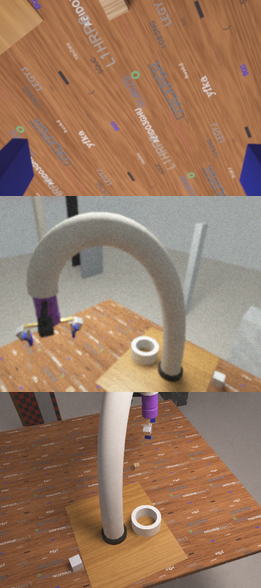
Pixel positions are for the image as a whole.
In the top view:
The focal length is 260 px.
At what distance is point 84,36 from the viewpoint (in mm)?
292

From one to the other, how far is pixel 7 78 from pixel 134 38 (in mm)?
164

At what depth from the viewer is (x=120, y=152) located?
36.3 centimetres

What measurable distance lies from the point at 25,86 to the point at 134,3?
0.551 ft

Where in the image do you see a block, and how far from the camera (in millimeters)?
(114, 4), 253 millimeters

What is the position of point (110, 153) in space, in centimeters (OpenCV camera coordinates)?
(-2.8, 7.8, 36.5)

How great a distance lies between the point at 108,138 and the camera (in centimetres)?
35.4

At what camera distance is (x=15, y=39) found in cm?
29.5

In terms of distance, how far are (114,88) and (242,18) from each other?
166 mm

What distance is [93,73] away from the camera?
312 mm

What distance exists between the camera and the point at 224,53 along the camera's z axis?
0.960 ft

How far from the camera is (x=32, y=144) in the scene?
364 millimetres

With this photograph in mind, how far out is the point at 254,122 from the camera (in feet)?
1.089

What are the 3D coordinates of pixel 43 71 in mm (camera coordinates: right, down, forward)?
(-105, -31, 314)
